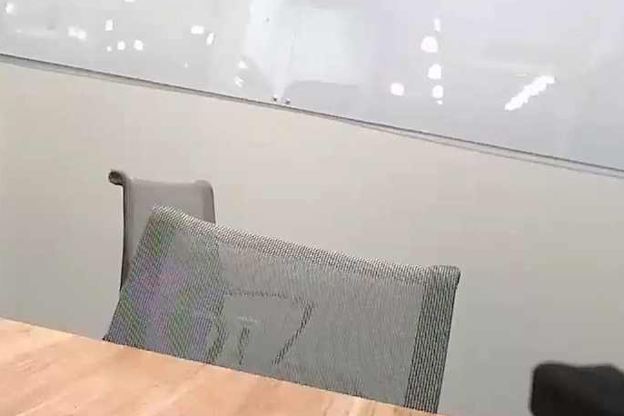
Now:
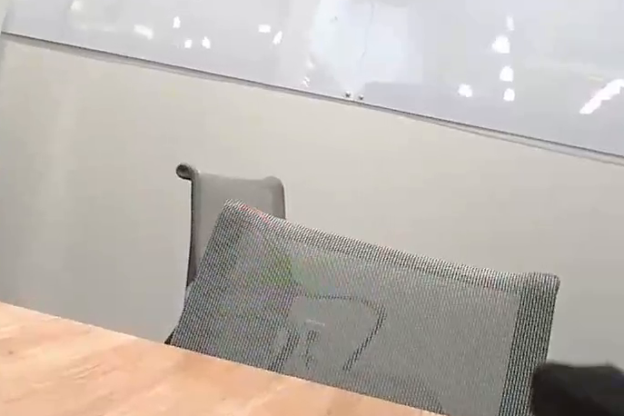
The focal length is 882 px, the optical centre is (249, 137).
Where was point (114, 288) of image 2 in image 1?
[50, 290]
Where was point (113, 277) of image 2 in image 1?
[49, 280]
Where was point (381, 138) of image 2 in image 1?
[309, 140]
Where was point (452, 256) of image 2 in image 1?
[379, 252]
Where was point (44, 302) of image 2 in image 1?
out of view
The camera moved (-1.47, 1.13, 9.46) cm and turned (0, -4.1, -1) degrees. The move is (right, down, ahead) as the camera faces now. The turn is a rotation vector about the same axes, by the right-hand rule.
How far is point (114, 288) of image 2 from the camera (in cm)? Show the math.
Same point in image 1: (50, 290)
Lens distortion: small
With the camera's turn undone = (50, 290) rotated by (0, 4.1, 1) degrees = (113, 285)
Shift in y = 285 - 288 = -3 px, too small to triangulate
Estimated depth ≈ 309.5 cm
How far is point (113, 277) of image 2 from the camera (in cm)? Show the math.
Same point in image 1: (49, 280)
Lens distortion: small
With the camera's turn undone = (49, 280) rotated by (0, 4.1, 1) degrees = (112, 275)
Shift in y = 275 - 277 = -2 px, too small to triangulate
Estimated depth ≈ 309.9 cm
